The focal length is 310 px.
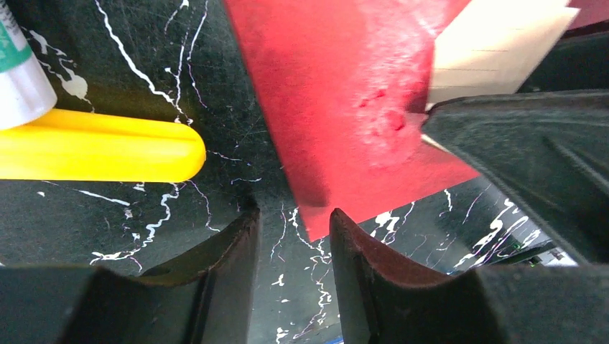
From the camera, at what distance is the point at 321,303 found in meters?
0.27

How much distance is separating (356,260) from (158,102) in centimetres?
7.6

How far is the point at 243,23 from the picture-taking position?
0.291ft

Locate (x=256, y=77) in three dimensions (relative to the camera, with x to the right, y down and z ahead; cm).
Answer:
(-1.4, -3.2, 10.2)

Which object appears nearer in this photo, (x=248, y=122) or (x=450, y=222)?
(x=248, y=122)

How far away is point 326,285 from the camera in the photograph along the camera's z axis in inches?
9.50

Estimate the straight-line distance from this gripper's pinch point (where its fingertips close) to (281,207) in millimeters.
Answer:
8

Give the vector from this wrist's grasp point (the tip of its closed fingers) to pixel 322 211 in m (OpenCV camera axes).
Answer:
(0.015, 0.002, 0.019)

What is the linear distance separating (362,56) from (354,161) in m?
0.05

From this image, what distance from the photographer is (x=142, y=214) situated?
125mm

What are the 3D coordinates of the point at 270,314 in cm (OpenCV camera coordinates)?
(-2.2, 11.0, 24.2)

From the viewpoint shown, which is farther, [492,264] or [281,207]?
[492,264]

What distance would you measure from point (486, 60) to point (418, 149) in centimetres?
5.1

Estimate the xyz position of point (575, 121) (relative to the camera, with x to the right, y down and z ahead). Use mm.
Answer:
(75, -15, 83)

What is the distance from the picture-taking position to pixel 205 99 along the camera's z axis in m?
0.10

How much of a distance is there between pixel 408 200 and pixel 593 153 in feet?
0.36

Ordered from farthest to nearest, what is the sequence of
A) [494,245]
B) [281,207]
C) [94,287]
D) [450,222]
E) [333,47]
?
[494,245] → [450,222] → [281,207] → [333,47] → [94,287]

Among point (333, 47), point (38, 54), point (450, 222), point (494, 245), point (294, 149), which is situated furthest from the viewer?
point (494, 245)

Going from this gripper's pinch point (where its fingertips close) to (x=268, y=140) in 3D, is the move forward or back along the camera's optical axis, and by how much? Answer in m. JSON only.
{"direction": "back", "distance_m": 0.027}

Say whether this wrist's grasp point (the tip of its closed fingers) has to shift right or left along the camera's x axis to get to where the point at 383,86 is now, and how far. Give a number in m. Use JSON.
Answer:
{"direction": "right", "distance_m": 0.035}

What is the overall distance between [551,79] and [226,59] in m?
0.12

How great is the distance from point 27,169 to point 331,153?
4.06 inches

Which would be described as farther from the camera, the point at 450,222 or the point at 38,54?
the point at 450,222

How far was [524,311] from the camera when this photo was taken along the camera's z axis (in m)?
0.03

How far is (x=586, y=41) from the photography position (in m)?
0.10

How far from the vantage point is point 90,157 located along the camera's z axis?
82mm

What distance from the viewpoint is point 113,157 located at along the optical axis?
0.279 feet
